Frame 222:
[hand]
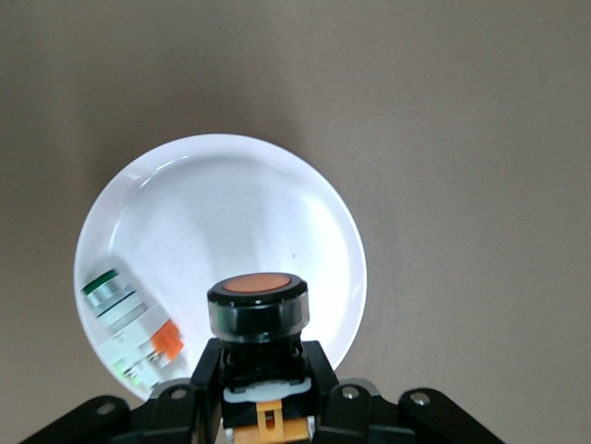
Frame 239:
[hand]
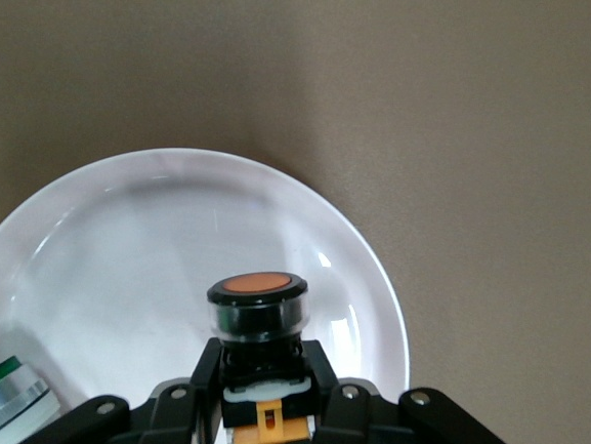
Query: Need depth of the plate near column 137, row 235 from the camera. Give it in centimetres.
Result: 16.7 centimetres
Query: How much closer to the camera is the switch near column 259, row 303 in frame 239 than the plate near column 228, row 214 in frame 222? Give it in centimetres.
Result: 13.6 centimetres
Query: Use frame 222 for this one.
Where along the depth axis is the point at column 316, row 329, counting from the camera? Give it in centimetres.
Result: 26.4 centimetres
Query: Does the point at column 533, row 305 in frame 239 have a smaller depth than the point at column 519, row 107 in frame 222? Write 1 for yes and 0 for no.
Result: 1
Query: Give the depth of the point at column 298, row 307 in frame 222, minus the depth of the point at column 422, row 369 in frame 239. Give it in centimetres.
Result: -5.3 centimetres
